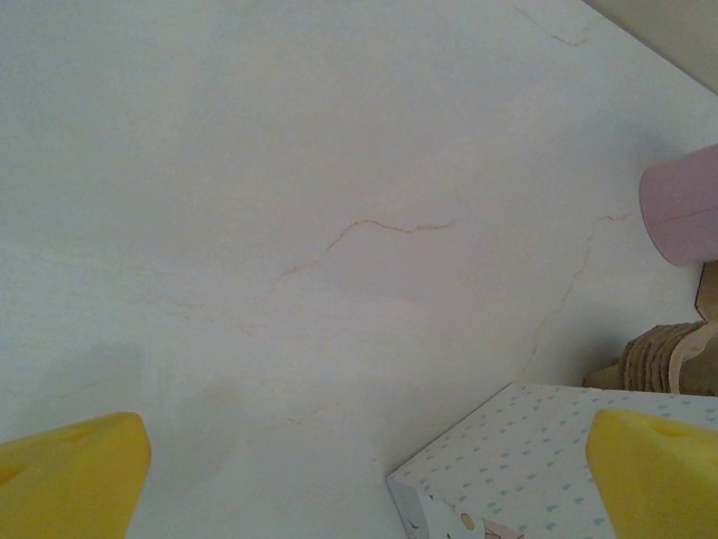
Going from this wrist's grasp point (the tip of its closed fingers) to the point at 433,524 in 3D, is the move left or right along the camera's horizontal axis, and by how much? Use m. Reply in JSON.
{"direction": "right", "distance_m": 0.033}

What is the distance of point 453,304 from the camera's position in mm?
278

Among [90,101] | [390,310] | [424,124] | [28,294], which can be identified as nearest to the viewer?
[28,294]

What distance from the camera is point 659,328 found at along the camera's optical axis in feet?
0.992

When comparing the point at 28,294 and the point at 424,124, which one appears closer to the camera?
the point at 28,294

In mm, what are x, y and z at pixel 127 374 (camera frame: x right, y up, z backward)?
(-97, -44, -184)

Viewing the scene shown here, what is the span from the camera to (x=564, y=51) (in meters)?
0.403

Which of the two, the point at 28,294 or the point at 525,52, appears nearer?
the point at 28,294

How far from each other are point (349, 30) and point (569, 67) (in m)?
0.235

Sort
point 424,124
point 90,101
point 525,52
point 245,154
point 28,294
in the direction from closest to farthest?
point 28,294, point 90,101, point 245,154, point 424,124, point 525,52

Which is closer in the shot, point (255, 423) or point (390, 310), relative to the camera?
point (255, 423)

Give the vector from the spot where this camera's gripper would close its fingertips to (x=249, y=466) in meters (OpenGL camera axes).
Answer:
(-0.052, -0.055, -0.106)

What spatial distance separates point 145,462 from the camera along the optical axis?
3.74 inches

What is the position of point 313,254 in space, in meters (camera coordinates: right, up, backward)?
(-0.025, 0.008, -0.237)

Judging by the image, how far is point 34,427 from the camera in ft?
0.542

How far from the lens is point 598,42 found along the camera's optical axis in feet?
1.435

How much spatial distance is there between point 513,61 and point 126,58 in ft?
0.956

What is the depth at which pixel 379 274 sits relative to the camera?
255 mm

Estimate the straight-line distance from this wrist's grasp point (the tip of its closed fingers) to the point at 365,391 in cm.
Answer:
14.6

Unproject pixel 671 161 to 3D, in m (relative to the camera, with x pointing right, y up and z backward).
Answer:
(0.295, 0.102, -0.412)

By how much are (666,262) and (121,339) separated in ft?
1.508

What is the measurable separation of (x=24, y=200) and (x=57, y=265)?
30 millimetres

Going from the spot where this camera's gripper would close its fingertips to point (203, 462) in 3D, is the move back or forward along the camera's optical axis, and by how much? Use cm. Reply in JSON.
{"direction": "forward", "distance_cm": 9.8}

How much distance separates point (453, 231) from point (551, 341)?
111mm

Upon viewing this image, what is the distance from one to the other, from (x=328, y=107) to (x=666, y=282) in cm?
35.9

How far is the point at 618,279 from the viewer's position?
1.224 ft

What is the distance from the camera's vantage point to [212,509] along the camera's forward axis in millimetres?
189
